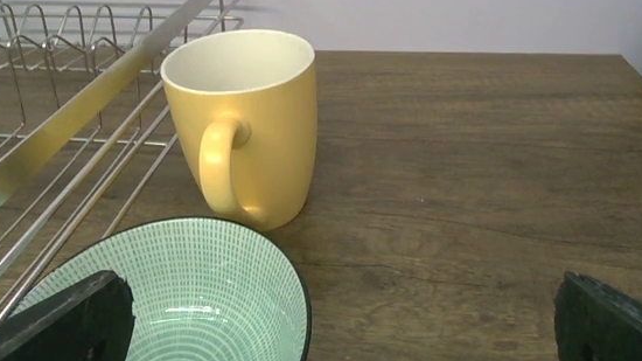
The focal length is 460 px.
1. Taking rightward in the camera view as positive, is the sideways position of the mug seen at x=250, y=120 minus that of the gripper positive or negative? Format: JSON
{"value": "negative"}
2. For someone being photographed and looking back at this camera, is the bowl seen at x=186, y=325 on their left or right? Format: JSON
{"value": "right"}
